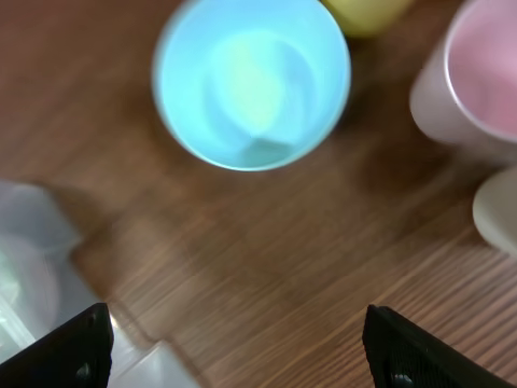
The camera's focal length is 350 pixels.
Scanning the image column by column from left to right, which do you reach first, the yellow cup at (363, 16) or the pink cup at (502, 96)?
The yellow cup.

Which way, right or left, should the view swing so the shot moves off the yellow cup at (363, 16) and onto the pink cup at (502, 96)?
Right.

